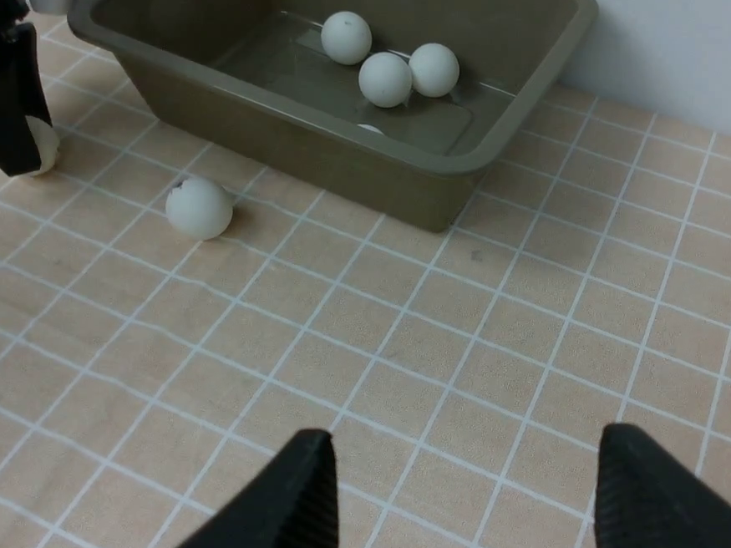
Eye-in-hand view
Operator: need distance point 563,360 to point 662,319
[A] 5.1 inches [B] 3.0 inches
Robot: B
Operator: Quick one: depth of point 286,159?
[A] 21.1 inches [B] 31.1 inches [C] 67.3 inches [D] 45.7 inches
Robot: A
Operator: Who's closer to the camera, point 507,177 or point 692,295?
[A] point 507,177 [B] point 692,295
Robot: B
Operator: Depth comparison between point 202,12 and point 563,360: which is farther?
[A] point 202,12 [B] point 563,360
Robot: A
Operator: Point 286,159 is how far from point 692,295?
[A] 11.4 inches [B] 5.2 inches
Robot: A
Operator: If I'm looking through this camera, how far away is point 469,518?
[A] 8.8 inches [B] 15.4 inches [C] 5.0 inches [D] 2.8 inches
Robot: B
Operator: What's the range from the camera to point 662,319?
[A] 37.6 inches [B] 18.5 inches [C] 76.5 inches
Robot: B
